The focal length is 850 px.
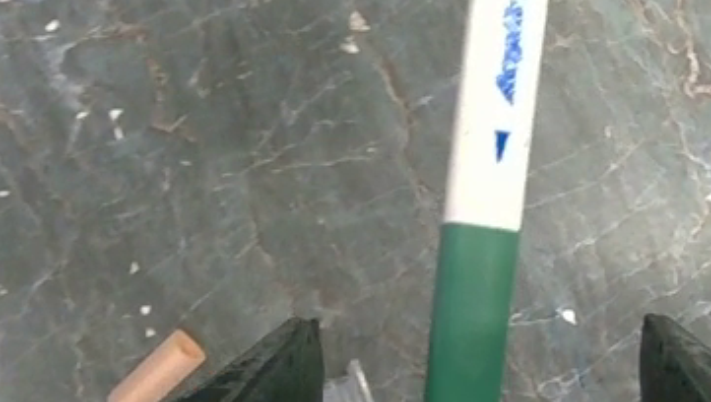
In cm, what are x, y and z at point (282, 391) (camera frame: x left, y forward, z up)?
(1.0, 12.0, -2.6)

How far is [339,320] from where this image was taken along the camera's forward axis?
270 mm

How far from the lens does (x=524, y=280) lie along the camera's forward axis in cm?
26.1

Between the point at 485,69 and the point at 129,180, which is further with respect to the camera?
the point at 129,180

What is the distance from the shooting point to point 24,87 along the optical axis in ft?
0.90

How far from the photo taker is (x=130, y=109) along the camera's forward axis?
0.892ft

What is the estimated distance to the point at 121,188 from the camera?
0.28 m

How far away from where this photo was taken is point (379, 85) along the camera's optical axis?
26.1 cm

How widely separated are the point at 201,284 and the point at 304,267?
32mm

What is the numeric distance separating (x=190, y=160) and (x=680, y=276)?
0.511 ft

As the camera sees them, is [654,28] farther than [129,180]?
No

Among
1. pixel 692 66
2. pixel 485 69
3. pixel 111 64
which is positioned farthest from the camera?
pixel 111 64

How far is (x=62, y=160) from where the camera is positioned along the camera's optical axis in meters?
0.28

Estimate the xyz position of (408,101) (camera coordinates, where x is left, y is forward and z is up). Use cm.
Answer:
(-1.7, 26.1, 3.0)

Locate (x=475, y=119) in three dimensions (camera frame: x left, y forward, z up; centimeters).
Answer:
(-1.9, 13.1, 1.3)

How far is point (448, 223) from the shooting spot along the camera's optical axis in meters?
0.13

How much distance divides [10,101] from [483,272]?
19.6 centimetres

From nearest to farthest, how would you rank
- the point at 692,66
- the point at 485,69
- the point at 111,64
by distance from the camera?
the point at 485,69 → the point at 692,66 → the point at 111,64

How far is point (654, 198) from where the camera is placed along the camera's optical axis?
25.3cm

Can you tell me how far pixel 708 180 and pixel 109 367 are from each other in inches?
7.73

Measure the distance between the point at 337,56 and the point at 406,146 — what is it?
0.112 feet

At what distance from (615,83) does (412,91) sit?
0.06 meters
